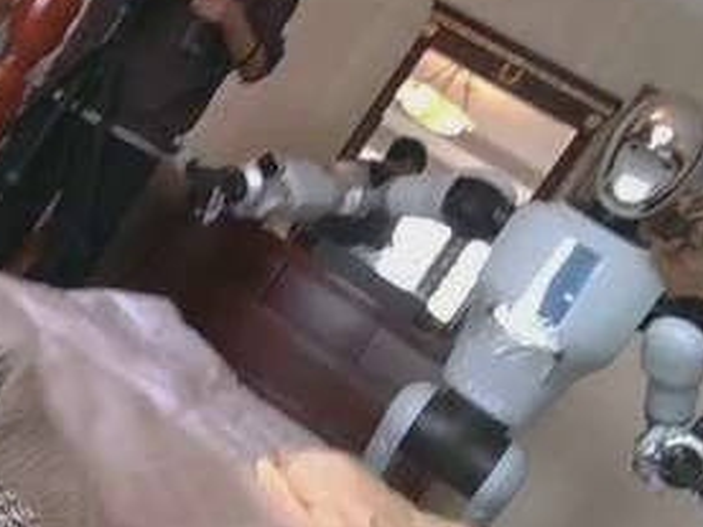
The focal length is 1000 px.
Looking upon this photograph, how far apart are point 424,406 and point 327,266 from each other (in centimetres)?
147.7

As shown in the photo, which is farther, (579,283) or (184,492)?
(579,283)

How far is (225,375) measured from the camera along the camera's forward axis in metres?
1.605

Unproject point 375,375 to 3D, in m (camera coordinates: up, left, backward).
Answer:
(-0.350, -0.070, -3.118)

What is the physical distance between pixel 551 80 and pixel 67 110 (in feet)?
6.197

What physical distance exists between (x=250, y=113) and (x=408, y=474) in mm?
2165

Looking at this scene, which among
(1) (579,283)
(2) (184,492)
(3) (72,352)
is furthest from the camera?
(1) (579,283)

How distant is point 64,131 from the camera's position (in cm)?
224.7

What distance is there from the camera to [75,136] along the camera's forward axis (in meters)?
2.255

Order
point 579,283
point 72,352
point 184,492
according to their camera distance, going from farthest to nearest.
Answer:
point 579,283 > point 72,352 > point 184,492

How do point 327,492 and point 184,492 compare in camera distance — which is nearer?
point 184,492

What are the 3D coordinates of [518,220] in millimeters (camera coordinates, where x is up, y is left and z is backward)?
(73, -286, -1811)

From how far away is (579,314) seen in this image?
172.3 cm

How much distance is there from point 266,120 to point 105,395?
289.0 centimetres

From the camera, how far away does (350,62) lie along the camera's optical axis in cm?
376.9

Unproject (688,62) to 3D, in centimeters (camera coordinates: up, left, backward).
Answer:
(66.9, -111.9, -358.5)

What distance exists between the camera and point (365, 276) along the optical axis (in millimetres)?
3511

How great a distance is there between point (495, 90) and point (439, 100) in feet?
0.630

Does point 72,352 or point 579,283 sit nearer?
point 72,352

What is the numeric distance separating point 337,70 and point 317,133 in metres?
0.247

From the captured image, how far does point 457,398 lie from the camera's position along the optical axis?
184.0cm

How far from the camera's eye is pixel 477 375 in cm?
180.3

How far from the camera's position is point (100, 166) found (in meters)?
2.283
